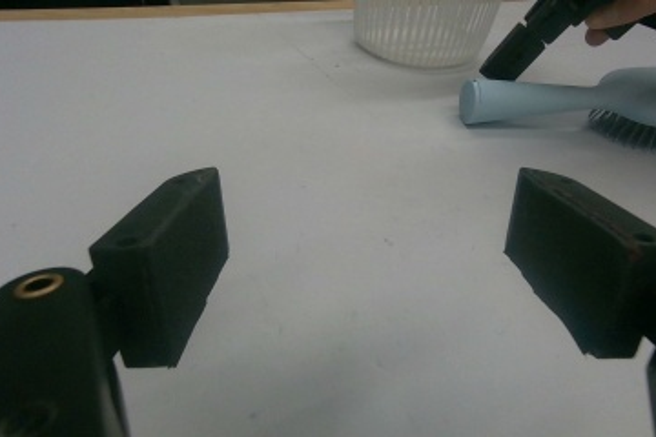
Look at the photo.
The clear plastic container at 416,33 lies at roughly 0.319 m from the camera.
